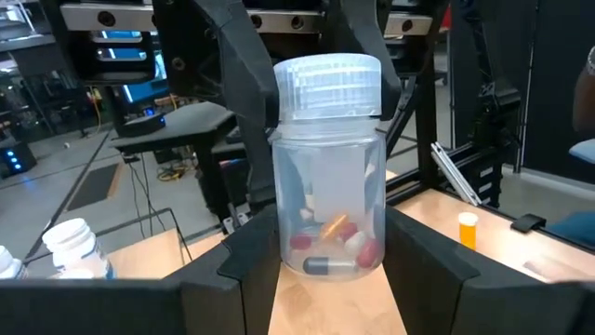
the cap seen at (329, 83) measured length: 2.8 centimetres
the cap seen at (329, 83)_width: 1.6 centimetres
